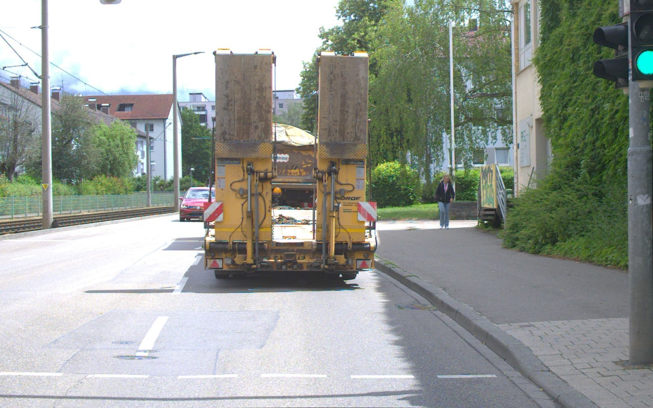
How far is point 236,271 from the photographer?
665 inches

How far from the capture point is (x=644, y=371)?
9.16 m

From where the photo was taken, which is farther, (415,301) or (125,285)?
(125,285)

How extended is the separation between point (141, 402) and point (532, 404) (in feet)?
9.35

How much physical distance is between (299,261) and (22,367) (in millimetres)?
7379

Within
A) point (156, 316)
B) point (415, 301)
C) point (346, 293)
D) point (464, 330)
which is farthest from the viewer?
point (346, 293)

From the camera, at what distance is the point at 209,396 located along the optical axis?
8774 mm

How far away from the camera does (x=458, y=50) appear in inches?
1896

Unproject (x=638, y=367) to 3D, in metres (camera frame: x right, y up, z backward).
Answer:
(2.52, -1.34, -9.35)

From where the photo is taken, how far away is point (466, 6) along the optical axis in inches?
1934

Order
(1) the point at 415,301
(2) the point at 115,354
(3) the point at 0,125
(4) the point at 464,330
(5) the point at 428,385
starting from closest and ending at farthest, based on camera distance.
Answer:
(5) the point at 428,385, (2) the point at 115,354, (4) the point at 464,330, (1) the point at 415,301, (3) the point at 0,125

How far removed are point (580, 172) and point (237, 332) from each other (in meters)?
12.4

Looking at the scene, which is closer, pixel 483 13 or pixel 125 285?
pixel 125 285

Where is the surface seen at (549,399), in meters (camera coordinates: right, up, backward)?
(1.68, -1.48, -8.67)

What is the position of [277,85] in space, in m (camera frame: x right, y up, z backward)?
(-0.67, 1.61, -16.53)

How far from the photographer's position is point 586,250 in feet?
66.3

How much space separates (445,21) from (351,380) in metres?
41.3

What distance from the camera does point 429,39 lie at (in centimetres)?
4942

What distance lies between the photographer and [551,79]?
1204 inches

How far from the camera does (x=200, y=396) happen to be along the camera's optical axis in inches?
348

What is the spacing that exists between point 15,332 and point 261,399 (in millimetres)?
4759

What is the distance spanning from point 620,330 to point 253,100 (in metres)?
6.98

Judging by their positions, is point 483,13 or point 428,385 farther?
point 483,13
